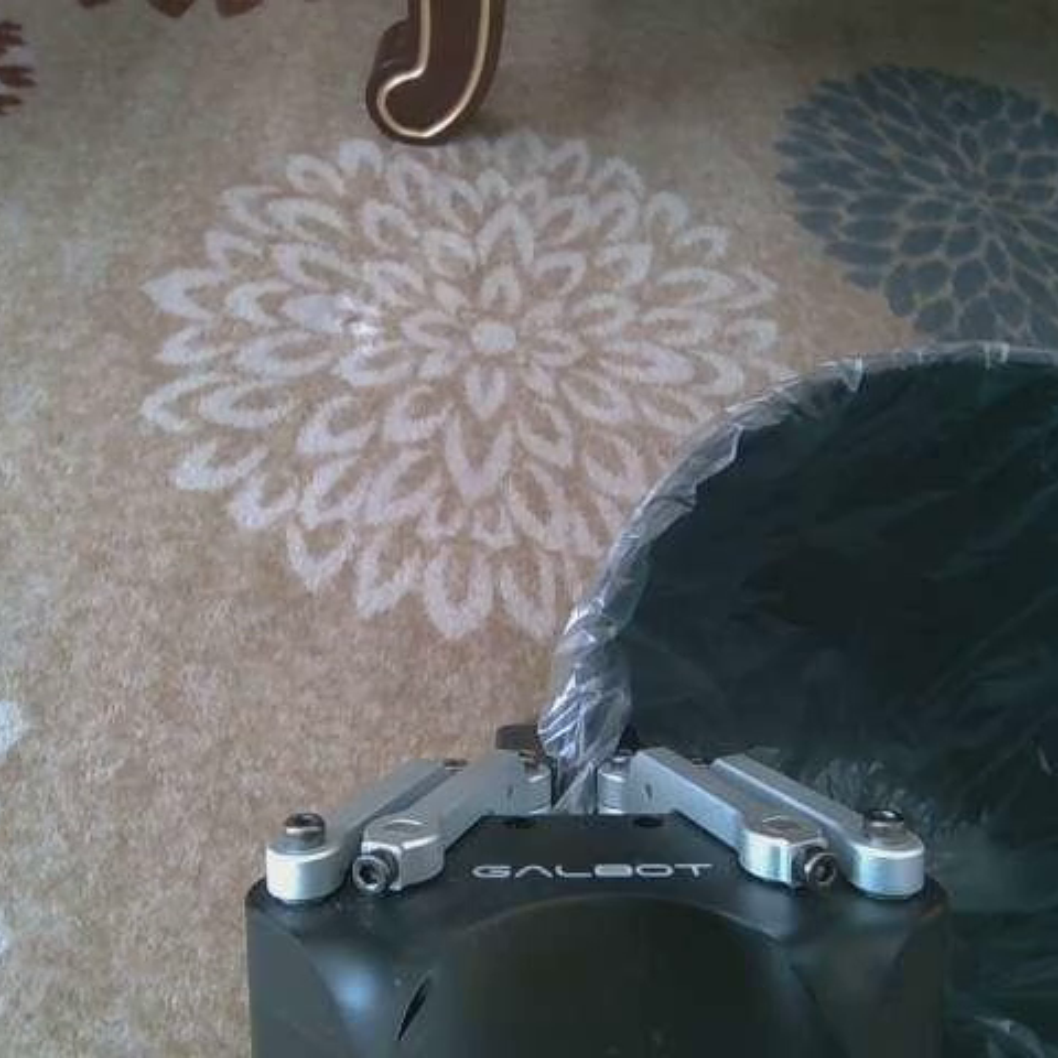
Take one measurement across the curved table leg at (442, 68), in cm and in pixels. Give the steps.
True size ≈ 8.6 cm
Endpoints: (378, 52), (490, 80)
Apparent size = √((490 - 378)² + (80 - 52)²) = 115 px
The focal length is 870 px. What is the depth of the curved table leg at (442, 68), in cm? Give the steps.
Depth = focal length · true size / apparent size = 870 · 8.6 / 115 = 65.1 cm
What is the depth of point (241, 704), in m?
0.458
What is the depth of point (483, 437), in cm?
56.1
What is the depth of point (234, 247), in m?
0.604
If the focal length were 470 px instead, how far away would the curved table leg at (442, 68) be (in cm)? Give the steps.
Depth = focal length · true size / apparent size = 470 · 8.6 / 115 = 35.1 cm
